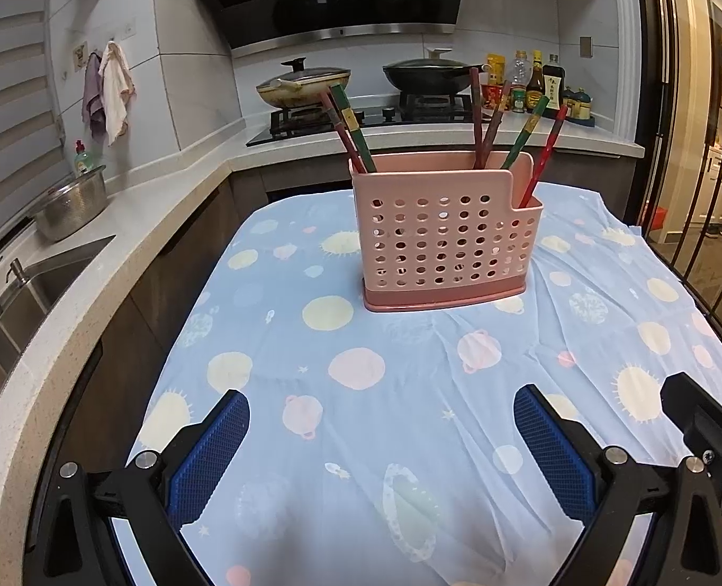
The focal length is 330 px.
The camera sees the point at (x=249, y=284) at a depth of 39.2cm.
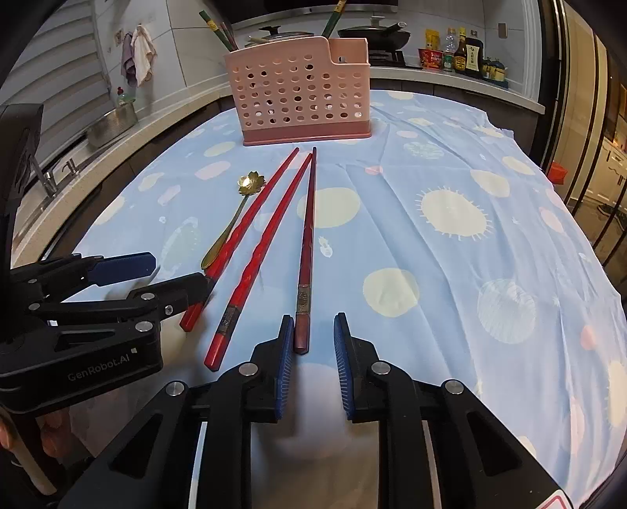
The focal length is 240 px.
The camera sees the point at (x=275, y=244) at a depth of 17.1cm.
